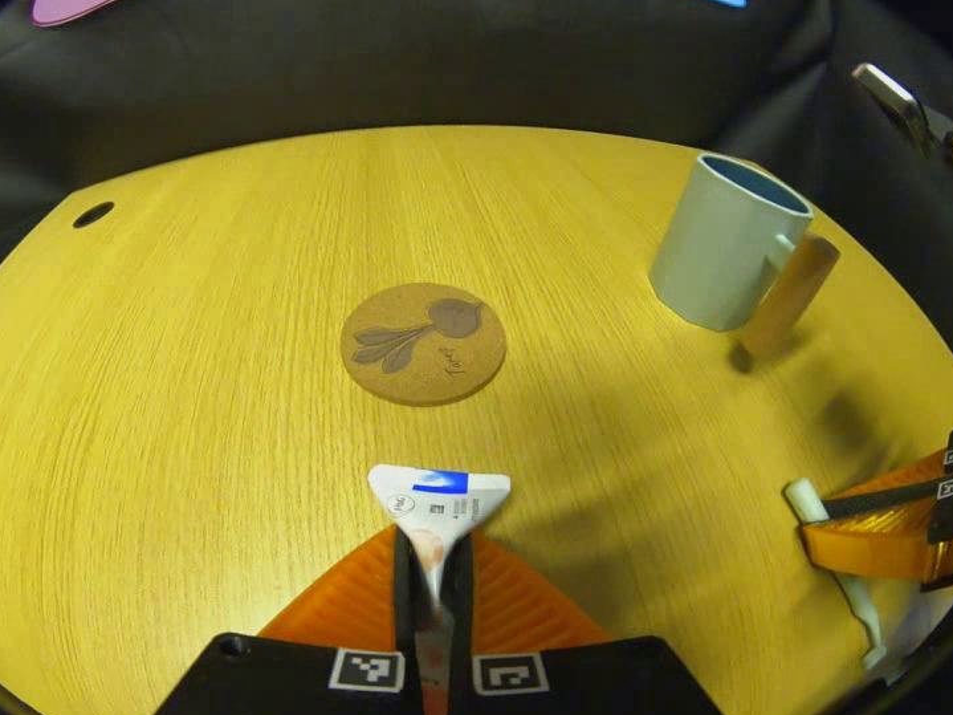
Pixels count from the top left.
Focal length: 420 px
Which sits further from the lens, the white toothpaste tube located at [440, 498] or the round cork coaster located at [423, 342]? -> It's the round cork coaster.
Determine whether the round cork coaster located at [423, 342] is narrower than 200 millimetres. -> Yep
